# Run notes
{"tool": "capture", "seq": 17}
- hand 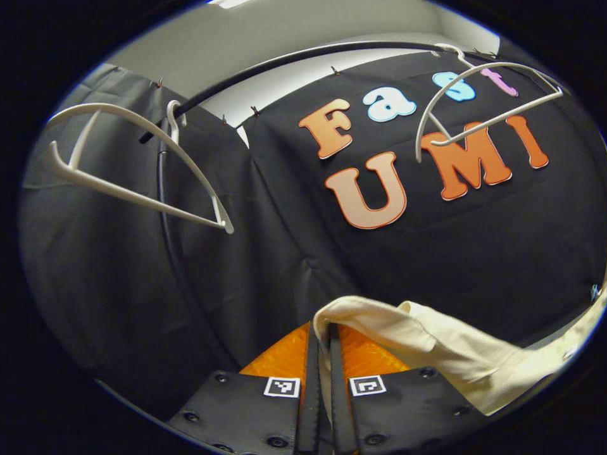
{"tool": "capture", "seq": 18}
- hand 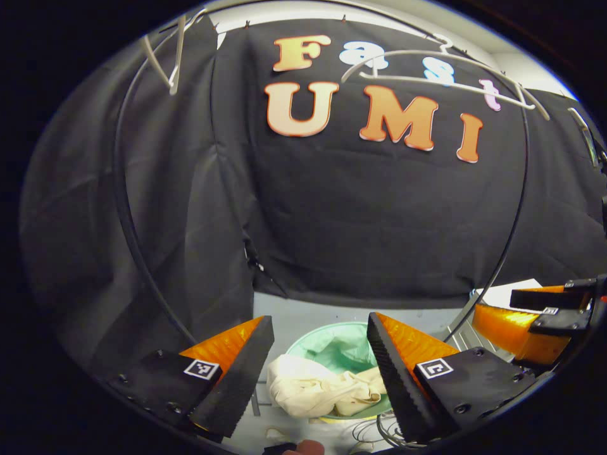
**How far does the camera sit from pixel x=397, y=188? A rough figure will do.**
81cm.

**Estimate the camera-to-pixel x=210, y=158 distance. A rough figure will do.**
76cm.

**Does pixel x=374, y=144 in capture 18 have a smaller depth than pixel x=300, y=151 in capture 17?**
Yes.

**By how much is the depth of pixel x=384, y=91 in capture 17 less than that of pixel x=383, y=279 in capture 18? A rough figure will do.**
32cm.

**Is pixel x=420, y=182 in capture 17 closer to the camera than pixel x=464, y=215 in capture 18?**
Yes.

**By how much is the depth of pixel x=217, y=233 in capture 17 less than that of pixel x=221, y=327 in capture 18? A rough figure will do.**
14cm.

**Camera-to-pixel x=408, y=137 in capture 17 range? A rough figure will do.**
68cm.

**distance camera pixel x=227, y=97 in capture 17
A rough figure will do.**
166cm.

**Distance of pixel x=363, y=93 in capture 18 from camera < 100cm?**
Yes.

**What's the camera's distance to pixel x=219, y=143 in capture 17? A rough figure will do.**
83cm.

